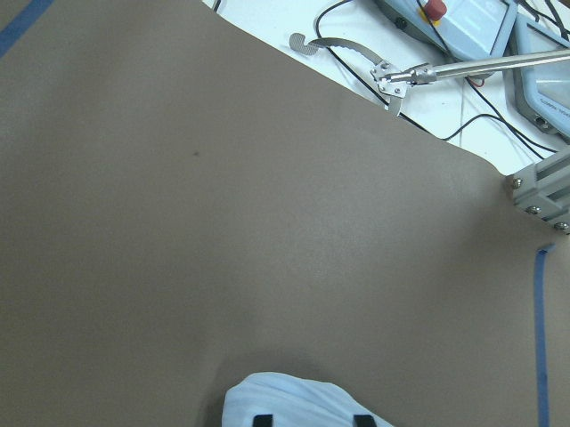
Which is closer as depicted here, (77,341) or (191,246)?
(77,341)

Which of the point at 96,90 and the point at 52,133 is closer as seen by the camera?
the point at 52,133

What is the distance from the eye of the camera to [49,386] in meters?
0.184

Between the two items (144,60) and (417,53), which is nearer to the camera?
(144,60)

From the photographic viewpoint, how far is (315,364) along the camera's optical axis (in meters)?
0.242

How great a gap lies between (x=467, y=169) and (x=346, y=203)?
5.70 inches

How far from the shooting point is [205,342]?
221 mm

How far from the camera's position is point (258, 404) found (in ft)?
0.663

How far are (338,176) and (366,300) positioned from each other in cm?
9.2

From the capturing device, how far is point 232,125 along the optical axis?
0.283 metres

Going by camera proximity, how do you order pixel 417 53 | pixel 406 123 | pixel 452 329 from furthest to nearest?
pixel 417 53
pixel 406 123
pixel 452 329

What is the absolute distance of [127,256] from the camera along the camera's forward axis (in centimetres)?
22.1

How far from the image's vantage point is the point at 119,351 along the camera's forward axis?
20.2 centimetres

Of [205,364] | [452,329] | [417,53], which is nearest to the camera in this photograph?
[205,364]

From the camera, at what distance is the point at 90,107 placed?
0.802 ft

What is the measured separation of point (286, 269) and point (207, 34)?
0.606 ft

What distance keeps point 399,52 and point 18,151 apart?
1.716 feet

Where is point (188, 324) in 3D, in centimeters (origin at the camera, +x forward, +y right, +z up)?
(22.0, -5.2, -5.8)

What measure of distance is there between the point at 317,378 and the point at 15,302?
16.0cm

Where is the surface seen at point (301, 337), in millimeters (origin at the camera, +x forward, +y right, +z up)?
(244, 9, -72)

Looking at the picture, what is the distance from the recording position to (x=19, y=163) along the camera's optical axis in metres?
0.215

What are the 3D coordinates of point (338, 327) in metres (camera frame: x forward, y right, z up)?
(0.258, 0.033, -0.070)

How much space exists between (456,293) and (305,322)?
5.18 inches
